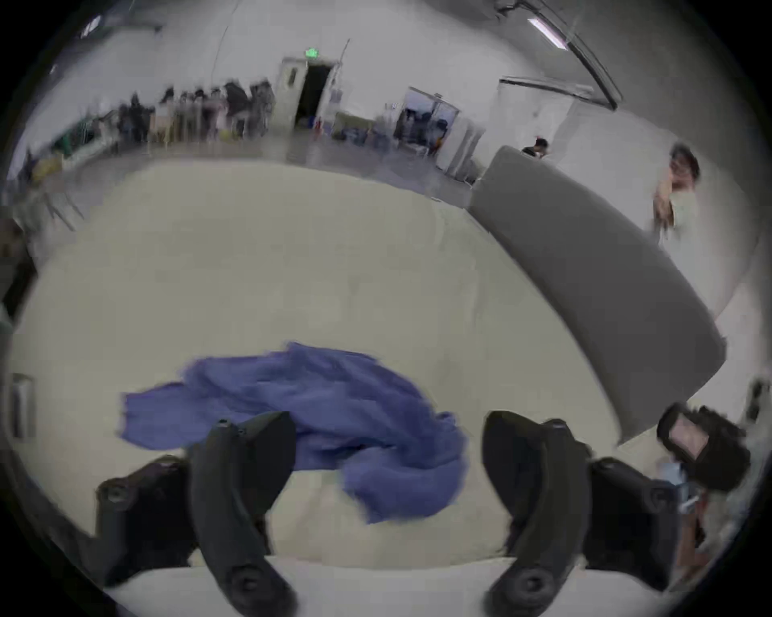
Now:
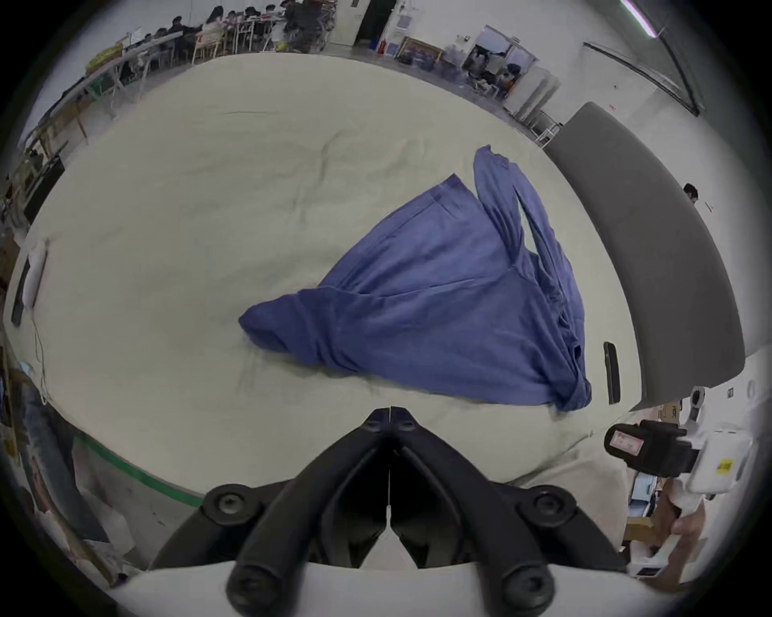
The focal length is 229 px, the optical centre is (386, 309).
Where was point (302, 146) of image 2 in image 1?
[199, 341]
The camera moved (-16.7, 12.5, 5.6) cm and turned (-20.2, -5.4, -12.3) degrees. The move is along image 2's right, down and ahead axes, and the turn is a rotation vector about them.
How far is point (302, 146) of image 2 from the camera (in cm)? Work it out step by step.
Same point in image 1: (199, 341)
Lens distortion: too large to triangulate
Estimated depth ≈ 28.2 cm
